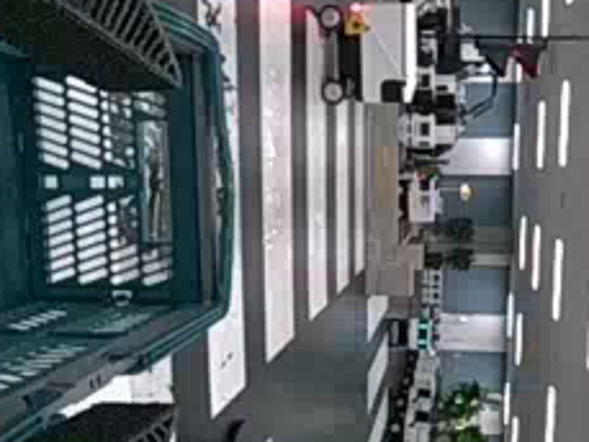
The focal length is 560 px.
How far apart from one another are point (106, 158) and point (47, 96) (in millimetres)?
63

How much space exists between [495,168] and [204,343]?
11163 millimetres

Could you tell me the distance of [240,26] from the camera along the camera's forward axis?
2842 millimetres

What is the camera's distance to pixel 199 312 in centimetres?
39.5

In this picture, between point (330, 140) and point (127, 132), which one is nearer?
point (127, 132)

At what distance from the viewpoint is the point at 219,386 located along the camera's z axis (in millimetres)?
2647

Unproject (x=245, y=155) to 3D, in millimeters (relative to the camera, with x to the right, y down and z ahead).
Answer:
(-234, -331, 2928)

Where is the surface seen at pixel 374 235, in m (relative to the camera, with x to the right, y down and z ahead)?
(0.980, 0.173, 6.730)

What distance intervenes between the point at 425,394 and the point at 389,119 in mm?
5427

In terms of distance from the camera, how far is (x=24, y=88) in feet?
1.47

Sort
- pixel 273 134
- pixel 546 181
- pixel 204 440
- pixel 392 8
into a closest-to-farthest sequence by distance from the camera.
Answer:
pixel 204 440, pixel 273 134, pixel 392 8, pixel 546 181

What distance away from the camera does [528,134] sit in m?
11.19

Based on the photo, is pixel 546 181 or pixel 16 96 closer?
pixel 16 96

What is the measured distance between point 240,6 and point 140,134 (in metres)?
2.61

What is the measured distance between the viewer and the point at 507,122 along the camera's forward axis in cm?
1213.1

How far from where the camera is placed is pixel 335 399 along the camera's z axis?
16.677 ft

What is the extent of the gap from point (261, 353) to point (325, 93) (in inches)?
84.52

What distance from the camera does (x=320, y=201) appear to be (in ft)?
14.45

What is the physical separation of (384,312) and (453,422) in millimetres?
3309

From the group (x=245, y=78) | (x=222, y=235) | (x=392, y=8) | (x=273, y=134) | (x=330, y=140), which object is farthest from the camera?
(x=330, y=140)

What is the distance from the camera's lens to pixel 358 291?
242.83 inches

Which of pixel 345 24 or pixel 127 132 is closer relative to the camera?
pixel 127 132

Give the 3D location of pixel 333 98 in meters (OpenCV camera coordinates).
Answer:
(0.313, -0.945, 4.375)
